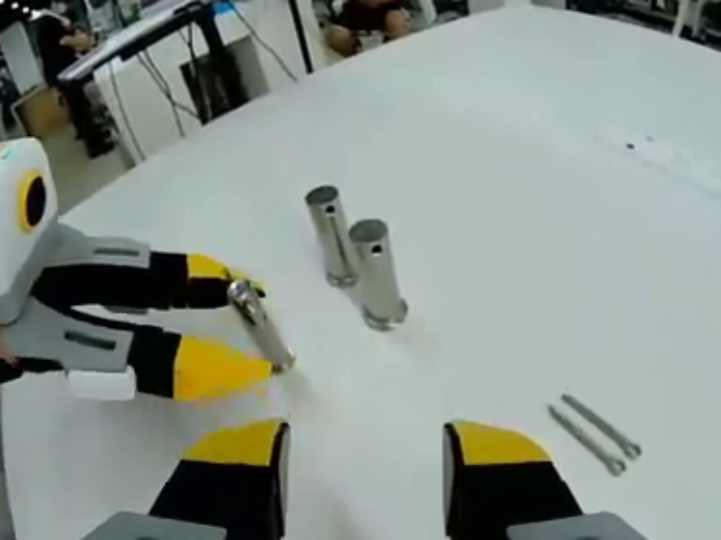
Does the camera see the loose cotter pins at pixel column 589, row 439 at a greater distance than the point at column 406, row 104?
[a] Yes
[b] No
b
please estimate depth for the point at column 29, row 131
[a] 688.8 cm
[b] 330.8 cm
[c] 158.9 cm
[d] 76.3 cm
b
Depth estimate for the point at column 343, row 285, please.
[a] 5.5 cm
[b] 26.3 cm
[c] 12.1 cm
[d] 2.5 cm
b
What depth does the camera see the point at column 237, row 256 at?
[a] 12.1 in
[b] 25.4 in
a
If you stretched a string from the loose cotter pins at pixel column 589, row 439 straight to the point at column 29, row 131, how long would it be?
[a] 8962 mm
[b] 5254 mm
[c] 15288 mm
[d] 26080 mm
b
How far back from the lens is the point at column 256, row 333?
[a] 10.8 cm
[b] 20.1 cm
b
